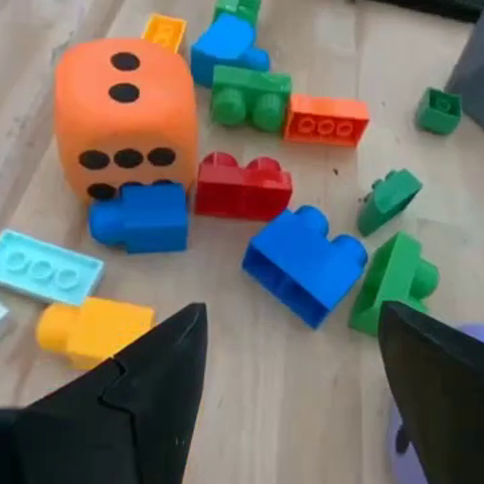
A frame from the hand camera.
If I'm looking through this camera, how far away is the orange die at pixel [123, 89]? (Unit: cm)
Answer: 24.4 cm
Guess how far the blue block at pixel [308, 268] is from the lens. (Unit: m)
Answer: 0.263 m
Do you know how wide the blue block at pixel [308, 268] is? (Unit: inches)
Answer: 2.5 in
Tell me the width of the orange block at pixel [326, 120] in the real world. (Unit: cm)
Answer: 3.6 cm
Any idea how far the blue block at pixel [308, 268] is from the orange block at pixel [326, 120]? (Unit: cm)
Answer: 14.1 cm
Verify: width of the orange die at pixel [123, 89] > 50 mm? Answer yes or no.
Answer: yes
